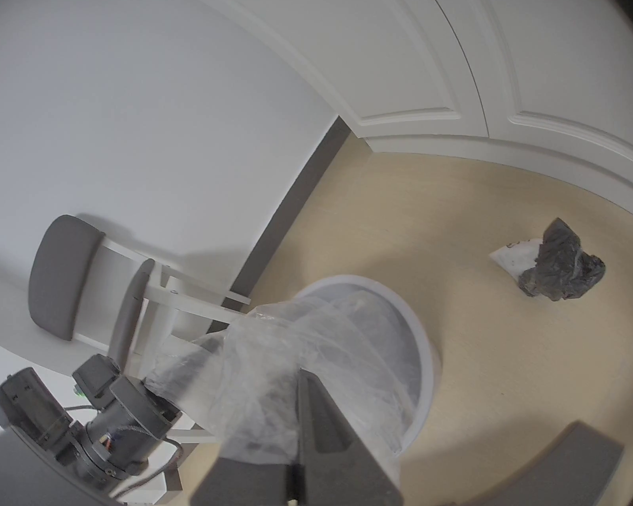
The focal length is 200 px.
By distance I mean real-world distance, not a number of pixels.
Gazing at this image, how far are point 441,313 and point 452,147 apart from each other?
40.0 cm

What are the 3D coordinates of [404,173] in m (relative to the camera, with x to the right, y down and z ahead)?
(0.257, -0.229, 0.560)

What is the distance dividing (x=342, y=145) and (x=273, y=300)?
700 mm

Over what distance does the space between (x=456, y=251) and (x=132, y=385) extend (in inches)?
20.42

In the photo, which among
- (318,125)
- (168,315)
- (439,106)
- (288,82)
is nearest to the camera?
(168,315)

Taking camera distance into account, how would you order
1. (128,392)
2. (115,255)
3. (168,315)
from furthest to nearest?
(115,255) > (168,315) > (128,392)

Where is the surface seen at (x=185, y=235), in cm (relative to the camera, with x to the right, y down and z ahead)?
(-44.7, -6.8, 61.6)

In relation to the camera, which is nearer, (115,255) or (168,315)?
(168,315)

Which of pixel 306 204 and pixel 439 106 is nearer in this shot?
pixel 439 106

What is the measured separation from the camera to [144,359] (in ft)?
0.86

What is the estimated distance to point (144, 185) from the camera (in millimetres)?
487

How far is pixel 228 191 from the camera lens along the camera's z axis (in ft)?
2.15

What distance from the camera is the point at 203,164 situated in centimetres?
57.6

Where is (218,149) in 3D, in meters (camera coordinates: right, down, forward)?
(-0.312, -0.346, 0.587)

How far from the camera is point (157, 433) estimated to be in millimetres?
77

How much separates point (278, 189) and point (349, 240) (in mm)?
354

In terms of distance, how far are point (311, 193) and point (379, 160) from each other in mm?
306

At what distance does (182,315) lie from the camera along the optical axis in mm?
694

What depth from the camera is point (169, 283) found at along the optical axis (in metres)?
0.61

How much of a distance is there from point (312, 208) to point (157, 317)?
638 millimetres

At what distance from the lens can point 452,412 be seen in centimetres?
25.5

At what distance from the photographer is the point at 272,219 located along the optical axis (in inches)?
30.80
